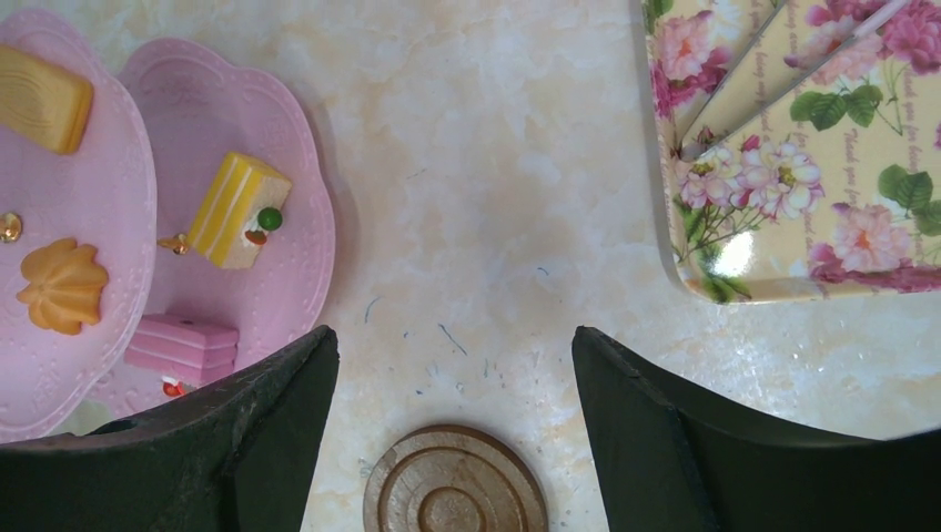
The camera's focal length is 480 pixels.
**would 6 centimeters of forward travel leave the gripper short of the yellow cake block at [250, 187]
(Y/N)**
Y

**10 centimeters forward along the gripper axis — would that still leave it short of the yellow snack at [63, 274]? (Y/N)**
N

**If the gripper were to line up with the yellow snack at [63, 274], would it shift left or right?**
left

**How far is the yellow cake block at [250, 187] displaced sideways from the gripper fingers in centimeters? Number only. Use signs: + is right.**
-12.5

